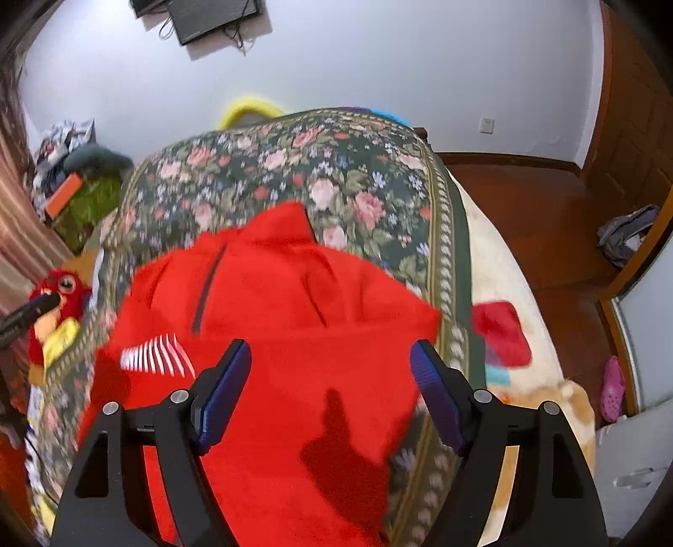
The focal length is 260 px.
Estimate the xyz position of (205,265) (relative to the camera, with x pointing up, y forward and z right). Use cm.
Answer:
(1.7, 30.2, -15.7)

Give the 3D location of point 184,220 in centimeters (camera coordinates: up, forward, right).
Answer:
(11.3, 43.7, -28.1)

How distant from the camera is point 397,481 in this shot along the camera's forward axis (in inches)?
6.57

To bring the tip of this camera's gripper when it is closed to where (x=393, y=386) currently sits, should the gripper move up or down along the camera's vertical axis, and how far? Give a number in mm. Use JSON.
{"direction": "down", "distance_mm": 55}

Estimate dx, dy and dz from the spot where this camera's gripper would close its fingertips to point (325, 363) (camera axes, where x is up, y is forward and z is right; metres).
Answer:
(-0.036, 0.083, -0.004)

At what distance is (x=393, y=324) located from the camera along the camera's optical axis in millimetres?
232

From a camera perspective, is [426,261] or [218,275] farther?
[426,261]

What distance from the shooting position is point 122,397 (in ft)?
0.734

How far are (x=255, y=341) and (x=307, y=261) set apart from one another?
9.4 cm

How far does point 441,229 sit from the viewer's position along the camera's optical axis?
1.124 feet

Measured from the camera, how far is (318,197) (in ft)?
1.178

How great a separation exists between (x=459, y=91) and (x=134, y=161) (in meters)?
1.889

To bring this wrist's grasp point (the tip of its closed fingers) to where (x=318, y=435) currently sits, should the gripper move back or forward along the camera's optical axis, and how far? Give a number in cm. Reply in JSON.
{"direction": "forward", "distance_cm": 5.4}

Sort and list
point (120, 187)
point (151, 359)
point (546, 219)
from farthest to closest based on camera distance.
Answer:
point (120, 187)
point (546, 219)
point (151, 359)

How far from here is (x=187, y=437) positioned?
54 mm

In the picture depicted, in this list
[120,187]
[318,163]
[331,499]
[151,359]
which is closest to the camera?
[331,499]

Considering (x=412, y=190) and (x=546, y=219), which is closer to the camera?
(x=412, y=190)

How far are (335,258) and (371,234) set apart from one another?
0.108 meters

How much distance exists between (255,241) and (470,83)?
4.394 ft

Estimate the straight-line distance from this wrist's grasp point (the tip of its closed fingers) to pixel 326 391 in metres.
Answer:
0.093

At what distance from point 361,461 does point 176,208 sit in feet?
1.668

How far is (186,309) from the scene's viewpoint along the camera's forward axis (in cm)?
26.8

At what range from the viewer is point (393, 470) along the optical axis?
0.174 m

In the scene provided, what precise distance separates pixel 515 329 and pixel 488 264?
10.2 cm

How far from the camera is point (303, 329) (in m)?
0.228

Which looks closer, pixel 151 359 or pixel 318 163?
pixel 151 359

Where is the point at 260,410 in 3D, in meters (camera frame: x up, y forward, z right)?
(-0.116, 0.202, -0.060)
